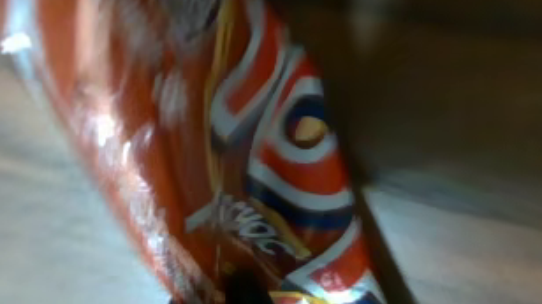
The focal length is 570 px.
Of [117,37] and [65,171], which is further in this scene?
[65,171]

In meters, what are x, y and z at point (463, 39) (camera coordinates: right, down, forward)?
(0.024, -0.015, 0.076)

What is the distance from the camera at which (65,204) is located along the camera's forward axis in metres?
0.12

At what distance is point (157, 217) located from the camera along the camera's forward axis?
0.254 ft

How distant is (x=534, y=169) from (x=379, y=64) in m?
0.03

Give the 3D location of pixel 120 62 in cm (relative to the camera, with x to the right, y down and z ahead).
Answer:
(-2.0, -1.2, 7.3)

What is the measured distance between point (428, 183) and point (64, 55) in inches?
2.24

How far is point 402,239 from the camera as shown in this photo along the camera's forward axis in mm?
98

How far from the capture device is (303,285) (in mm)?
95

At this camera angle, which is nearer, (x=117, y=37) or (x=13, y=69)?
(x=117, y=37)

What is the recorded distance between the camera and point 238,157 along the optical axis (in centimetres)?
8.3

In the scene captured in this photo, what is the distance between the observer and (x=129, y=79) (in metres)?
0.07

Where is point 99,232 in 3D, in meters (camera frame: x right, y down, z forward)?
(-0.037, 0.017, 0.120)

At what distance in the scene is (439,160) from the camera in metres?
0.09

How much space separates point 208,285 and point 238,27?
0.117 feet

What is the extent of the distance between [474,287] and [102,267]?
7.6 centimetres

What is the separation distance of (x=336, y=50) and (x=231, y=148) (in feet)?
0.07

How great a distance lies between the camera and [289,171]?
0.284 ft

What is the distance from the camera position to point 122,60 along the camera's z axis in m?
0.07

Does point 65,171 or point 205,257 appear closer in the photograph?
point 205,257
